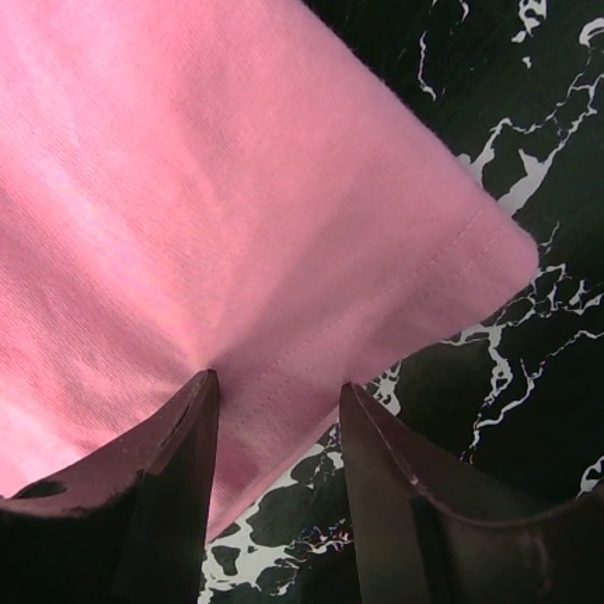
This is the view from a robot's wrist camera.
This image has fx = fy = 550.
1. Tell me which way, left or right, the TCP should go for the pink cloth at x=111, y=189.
Left.
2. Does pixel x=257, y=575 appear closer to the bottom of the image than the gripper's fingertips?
Yes.
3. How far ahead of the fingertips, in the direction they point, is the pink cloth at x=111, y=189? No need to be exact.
Approximately 2 cm.
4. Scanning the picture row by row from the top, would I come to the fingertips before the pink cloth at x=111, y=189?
No.
